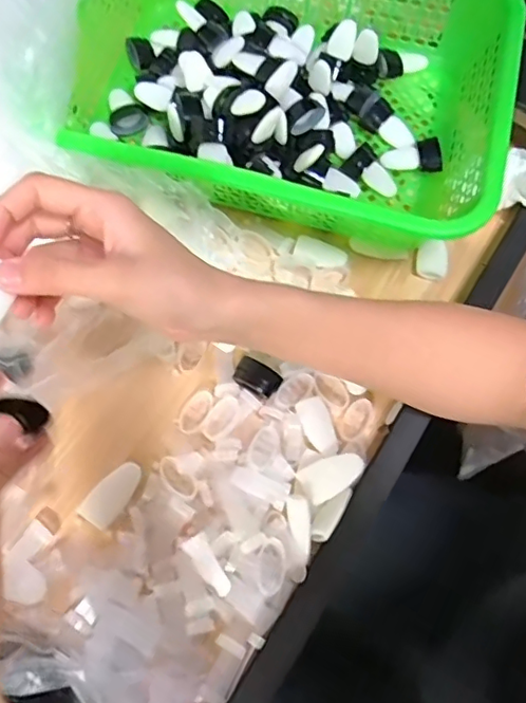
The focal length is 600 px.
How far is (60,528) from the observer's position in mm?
394

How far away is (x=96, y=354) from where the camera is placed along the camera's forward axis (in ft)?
1.431

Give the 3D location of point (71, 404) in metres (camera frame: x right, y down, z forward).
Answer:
(-0.136, 0.037, 0.423)

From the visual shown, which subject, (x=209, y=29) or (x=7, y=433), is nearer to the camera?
(x=7, y=433)

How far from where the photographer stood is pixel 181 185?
1.427 feet

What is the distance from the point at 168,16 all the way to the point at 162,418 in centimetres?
41.4

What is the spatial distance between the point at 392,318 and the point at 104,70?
35.9cm

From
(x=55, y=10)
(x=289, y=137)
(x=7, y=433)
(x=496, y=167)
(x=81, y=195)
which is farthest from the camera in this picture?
(x=289, y=137)

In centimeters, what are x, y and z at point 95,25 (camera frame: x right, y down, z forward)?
(-14.4, -28.0, 49.2)

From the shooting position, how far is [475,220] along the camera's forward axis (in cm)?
39.6

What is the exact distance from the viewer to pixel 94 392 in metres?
0.429

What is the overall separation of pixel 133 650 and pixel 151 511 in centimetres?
8.0

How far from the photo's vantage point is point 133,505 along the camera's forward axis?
40.1cm

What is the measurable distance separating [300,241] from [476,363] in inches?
6.91

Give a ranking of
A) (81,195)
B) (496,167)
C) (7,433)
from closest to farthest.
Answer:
(7,433), (81,195), (496,167)

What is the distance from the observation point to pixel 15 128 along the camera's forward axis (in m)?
0.401

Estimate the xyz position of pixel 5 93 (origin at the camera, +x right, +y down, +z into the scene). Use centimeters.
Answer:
(-17.5, -17.5, 39.1)

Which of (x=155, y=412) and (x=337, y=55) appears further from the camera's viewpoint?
(x=337, y=55)

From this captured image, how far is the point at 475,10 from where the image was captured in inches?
19.85

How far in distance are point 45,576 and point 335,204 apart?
303mm

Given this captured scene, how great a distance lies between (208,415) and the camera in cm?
42.9

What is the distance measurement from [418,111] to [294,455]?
0.334 meters

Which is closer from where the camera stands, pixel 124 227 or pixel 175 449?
pixel 124 227
